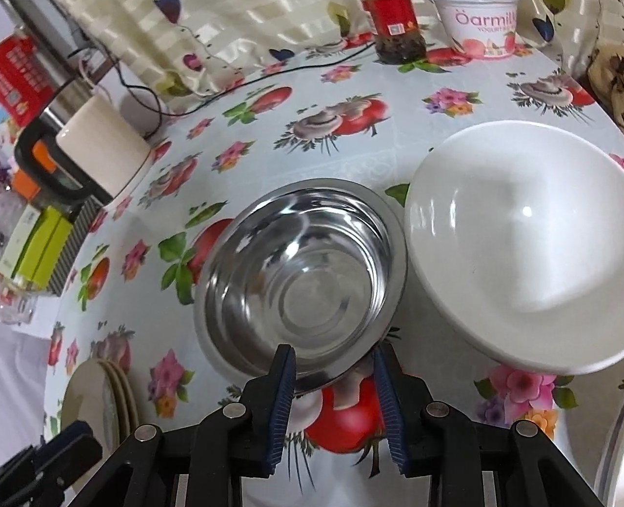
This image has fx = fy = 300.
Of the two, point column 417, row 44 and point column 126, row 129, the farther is point column 126, row 129.
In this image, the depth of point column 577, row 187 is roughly 0.093 metres.
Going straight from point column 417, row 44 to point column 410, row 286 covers 0.308 metres.
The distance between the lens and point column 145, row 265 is 0.299 metres.
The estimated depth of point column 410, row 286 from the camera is 0.166 metres.
